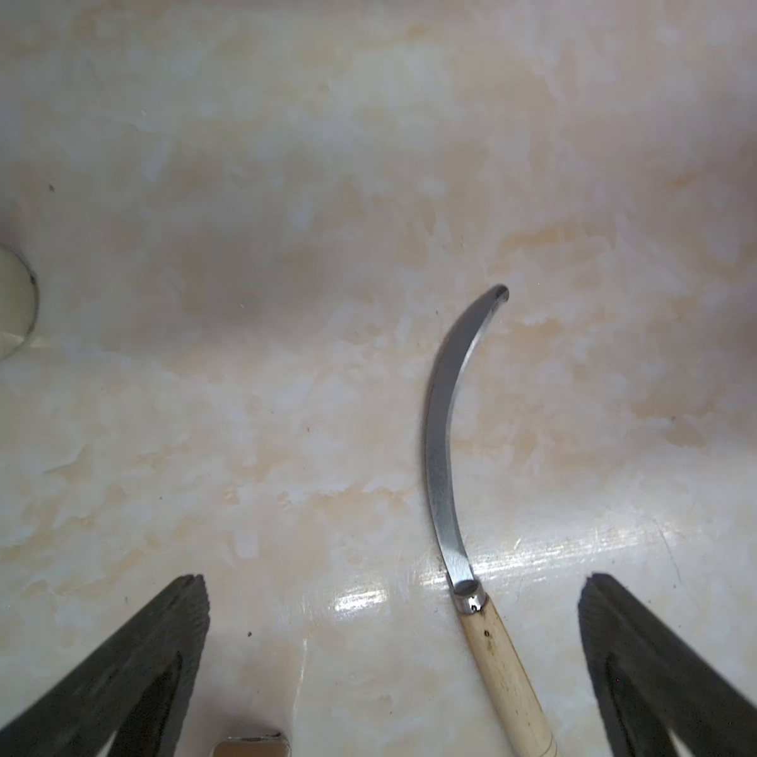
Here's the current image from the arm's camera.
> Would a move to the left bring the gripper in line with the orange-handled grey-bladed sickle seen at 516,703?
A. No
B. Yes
A
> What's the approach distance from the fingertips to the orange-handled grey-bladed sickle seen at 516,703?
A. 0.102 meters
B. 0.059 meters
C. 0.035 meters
B
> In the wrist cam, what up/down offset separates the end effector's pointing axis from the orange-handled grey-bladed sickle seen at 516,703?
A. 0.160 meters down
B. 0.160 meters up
A
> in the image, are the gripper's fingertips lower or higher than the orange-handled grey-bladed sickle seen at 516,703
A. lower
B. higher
B
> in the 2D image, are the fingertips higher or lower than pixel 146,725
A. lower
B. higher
B
